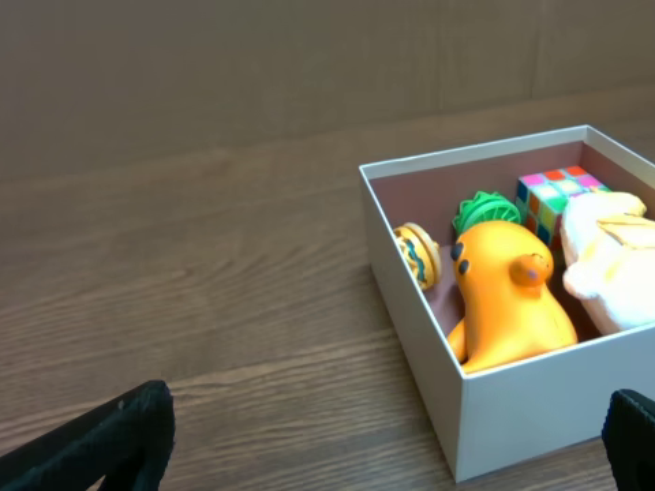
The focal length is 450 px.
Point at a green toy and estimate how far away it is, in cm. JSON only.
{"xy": [489, 206], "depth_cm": 34.1}
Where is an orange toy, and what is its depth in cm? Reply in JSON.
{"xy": [516, 325], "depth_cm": 23.3}
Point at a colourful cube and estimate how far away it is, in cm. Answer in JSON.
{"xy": [546, 190], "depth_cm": 34.2}
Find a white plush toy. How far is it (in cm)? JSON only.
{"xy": [643, 278], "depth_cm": 24.0}
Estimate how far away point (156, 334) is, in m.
0.325
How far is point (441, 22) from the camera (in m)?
0.551
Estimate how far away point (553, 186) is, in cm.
34.7
